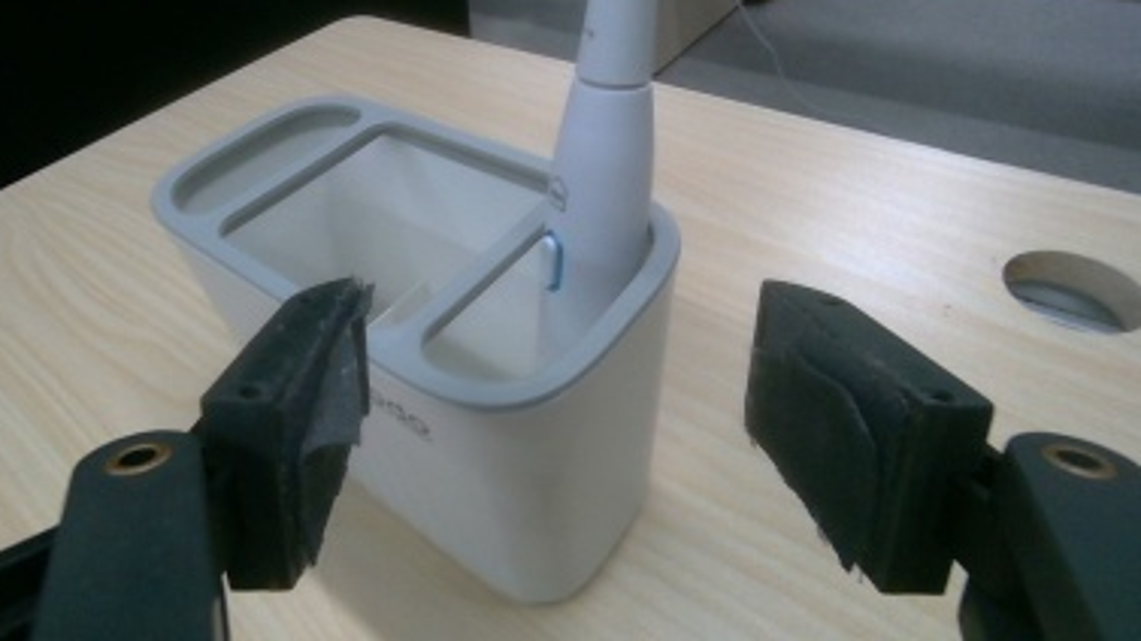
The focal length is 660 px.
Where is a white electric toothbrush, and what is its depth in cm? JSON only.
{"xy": [600, 176], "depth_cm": 13.9}
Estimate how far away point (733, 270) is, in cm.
30.3
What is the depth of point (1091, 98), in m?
1.415
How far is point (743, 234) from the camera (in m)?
0.319
